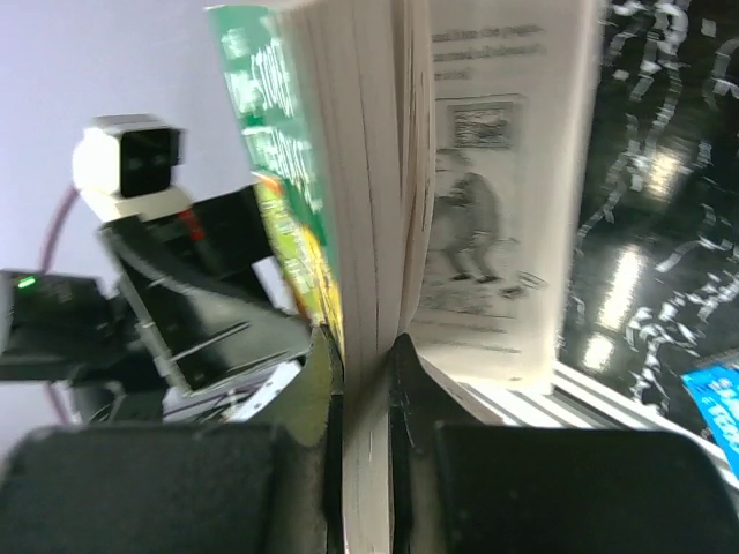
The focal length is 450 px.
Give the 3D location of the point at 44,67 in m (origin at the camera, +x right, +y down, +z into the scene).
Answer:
(-0.377, -0.245, 0.511)

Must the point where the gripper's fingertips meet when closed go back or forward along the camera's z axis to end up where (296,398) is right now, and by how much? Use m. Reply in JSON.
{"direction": "back", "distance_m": 0.059}

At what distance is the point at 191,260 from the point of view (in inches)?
10.36

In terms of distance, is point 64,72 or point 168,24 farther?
point 168,24

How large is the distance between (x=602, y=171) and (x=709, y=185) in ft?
0.257

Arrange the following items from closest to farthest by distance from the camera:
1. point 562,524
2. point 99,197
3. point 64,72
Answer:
point 562,524 → point 99,197 → point 64,72

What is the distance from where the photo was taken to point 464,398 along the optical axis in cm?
9.0

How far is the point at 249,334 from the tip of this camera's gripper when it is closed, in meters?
0.096

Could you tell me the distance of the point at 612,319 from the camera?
395 millimetres

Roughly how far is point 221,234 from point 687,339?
0.358 metres

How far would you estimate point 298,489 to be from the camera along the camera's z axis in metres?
0.050

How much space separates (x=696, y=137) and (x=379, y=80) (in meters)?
0.326

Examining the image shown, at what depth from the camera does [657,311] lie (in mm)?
367

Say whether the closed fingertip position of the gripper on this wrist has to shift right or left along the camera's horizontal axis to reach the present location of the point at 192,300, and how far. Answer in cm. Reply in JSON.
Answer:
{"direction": "left", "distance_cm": 9.0}

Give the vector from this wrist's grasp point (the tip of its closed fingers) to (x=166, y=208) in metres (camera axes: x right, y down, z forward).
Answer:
(-0.121, -0.063, 0.118)

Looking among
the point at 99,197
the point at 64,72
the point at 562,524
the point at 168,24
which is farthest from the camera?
the point at 168,24

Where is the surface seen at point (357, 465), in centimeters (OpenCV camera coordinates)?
(-0.5, 5.2, 12.8)

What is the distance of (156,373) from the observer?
342mm

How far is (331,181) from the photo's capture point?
110mm

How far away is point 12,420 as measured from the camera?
64.4 cm

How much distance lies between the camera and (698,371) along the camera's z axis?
334 mm

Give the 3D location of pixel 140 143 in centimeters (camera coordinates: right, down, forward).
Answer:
(-13.1, -7.8, 25.2)

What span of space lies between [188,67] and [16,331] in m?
0.475

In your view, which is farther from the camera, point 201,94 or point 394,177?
point 201,94

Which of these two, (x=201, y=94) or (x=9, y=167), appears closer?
(x=9, y=167)

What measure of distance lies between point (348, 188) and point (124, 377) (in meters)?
0.291

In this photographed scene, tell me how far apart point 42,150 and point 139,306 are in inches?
17.94
